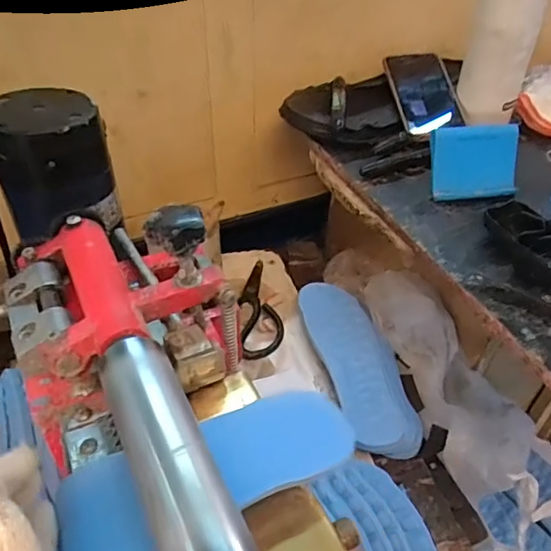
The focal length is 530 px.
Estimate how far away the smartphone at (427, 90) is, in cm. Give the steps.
Opposite edges: (402, 55), (429, 134)
Actual size across the line of sight ≈ 10.6 cm
Size in the image = √((429 - 402)² + (134 - 55)²) = 83 px
Distance = focal length · actual size / size in the image = 530 · 10.6 / 83 = 67.7 cm
